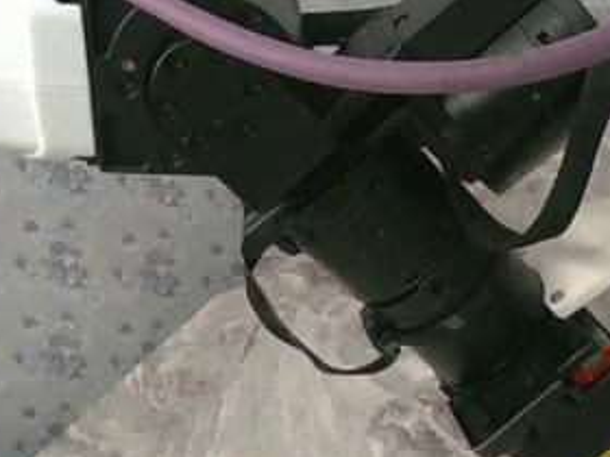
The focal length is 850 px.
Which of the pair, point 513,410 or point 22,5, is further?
point 513,410

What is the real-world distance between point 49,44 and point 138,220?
549 mm

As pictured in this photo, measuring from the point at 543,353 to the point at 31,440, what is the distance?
1.989 ft

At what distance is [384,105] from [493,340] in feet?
0.330

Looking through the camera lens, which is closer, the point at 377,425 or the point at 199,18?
the point at 199,18

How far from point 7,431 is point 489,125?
2.120 ft

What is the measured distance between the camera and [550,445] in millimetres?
340

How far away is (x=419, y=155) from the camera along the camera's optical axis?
287 millimetres

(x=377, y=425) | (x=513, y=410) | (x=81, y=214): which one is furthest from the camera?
(x=81, y=214)

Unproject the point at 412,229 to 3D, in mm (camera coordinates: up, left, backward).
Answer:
(-1, -37, -289)

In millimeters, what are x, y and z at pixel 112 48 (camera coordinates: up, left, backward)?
(51, 55, -254)

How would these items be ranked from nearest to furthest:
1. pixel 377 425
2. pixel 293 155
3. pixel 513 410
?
pixel 293 155 → pixel 513 410 → pixel 377 425

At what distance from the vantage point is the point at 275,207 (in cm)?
28.0

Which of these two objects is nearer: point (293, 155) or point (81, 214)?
point (293, 155)

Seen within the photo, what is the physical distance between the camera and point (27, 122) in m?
0.267

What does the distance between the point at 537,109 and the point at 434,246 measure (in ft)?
0.193

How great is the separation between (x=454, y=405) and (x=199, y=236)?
522 millimetres

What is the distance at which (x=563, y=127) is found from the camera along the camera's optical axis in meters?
0.268

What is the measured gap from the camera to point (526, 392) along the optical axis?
0.307 metres

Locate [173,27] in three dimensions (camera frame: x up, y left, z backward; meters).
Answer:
(0.057, 0.037, -0.250)

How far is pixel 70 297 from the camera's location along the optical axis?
782 millimetres

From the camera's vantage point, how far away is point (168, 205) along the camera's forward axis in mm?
807

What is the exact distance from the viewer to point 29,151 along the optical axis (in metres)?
0.273
